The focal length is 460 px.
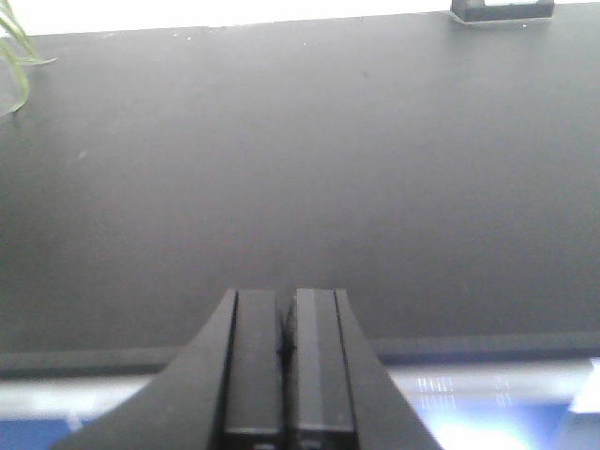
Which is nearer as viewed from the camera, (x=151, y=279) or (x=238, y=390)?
(x=238, y=390)

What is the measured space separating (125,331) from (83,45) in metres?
0.724

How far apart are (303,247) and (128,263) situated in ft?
0.426

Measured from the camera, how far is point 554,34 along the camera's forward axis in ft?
2.411

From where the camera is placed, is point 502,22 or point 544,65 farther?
point 502,22

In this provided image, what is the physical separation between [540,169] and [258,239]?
0.259 meters

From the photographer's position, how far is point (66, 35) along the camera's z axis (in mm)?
936

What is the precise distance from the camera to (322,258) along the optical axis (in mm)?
332

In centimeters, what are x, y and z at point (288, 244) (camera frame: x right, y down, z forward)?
(-0.1, 3.0, 34.8)

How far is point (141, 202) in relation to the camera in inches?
16.20

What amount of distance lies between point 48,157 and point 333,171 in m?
0.301

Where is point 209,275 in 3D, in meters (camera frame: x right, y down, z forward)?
(-0.056, 0.050, 0.327)

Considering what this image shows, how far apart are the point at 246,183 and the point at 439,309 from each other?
0.211m

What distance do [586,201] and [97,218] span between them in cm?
40.0

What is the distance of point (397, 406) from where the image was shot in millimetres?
76

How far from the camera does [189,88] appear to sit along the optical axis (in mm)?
634

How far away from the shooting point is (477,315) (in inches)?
11.00

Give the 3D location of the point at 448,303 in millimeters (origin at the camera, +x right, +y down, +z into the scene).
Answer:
(99, 62, 289)

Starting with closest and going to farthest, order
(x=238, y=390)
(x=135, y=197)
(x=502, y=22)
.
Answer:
(x=238, y=390) < (x=135, y=197) < (x=502, y=22)

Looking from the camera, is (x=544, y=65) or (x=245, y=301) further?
(x=544, y=65)

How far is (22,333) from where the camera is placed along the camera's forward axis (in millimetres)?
296

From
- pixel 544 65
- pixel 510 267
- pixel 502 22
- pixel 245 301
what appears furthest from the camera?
pixel 502 22

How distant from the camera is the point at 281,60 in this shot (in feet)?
2.349
